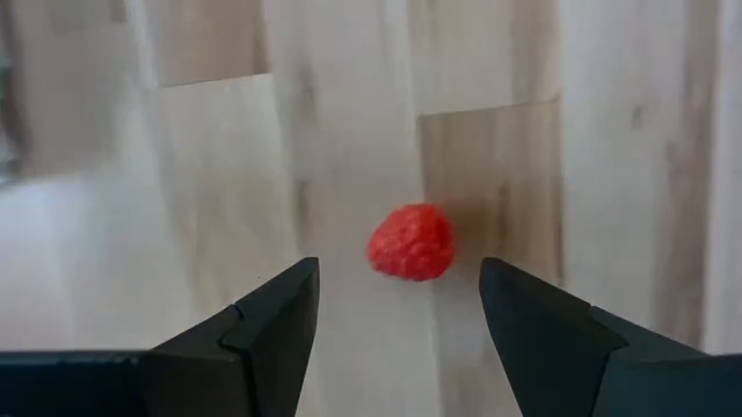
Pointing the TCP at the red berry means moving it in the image up.
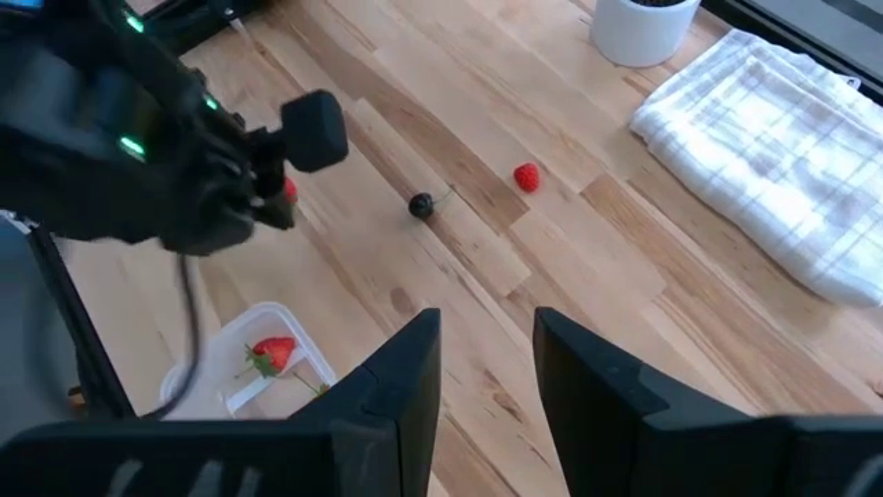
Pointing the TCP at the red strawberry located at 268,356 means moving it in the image down.
